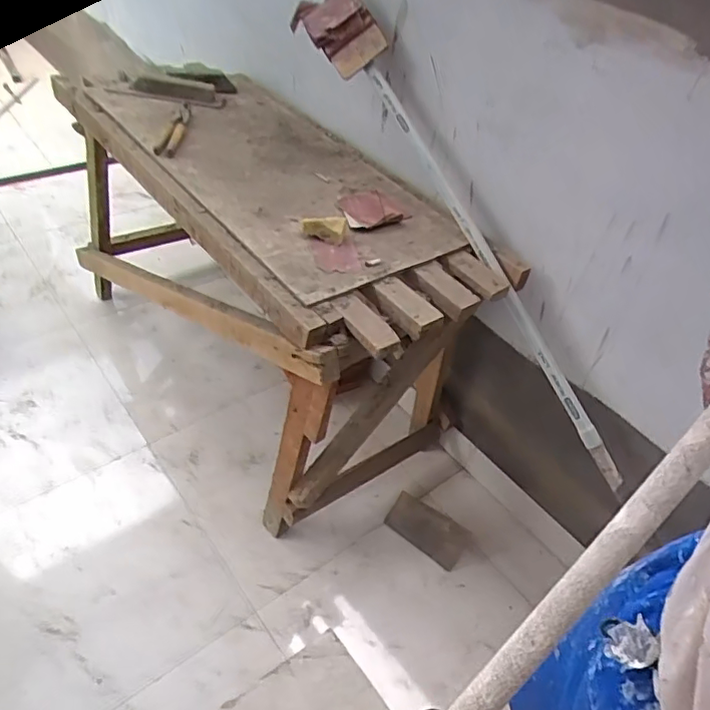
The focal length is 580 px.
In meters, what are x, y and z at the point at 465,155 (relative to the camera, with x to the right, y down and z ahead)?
(0.214, -0.385, 1.113)

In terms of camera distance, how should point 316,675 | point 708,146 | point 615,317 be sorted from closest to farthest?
point 708,146
point 615,317
point 316,675

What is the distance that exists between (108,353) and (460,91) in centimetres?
124.2

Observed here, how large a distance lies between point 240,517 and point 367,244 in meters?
0.687

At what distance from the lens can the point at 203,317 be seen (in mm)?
1108

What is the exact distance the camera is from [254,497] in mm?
1353

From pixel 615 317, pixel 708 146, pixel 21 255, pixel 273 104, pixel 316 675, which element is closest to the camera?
pixel 708 146

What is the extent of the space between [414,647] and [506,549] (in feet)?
1.034

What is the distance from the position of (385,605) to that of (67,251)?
5.668ft

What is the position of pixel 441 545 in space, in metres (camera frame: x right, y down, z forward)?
(0.201, 0.441, 1.335)

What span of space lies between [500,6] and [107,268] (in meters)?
1.156

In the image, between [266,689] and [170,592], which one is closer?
[266,689]

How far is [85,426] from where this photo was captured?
4.839 feet

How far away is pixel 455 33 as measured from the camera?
927 mm

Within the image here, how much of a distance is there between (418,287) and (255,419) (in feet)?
2.414

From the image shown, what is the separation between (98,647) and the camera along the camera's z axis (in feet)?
3.642

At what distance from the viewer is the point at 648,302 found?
977 millimetres

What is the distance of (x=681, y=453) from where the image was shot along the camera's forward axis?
35.5 cm

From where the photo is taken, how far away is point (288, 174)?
114.3cm

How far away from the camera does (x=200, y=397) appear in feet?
5.306

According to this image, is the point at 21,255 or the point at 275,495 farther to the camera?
the point at 21,255

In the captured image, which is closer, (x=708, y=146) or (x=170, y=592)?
(x=708, y=146)

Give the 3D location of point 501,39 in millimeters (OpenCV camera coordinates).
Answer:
(239, -513, 937)
